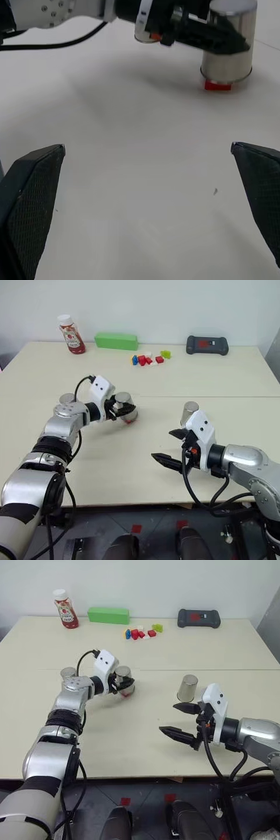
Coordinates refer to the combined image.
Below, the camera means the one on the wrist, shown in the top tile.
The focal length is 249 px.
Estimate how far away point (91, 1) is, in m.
0.24
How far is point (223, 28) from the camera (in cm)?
23.6
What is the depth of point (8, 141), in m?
0.30
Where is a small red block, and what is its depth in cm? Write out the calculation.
Location: (216, 85)
Edges: (205, 84), (231, 86)
Span in pixels = sqrt((231 - 205)^2 + (86 - 84)^2) = 26 px
Physical span: about 3.0 cm
Depth = focal length * physical span / span in pixels = 249 * 3.0 / 26 = 28.7 cm
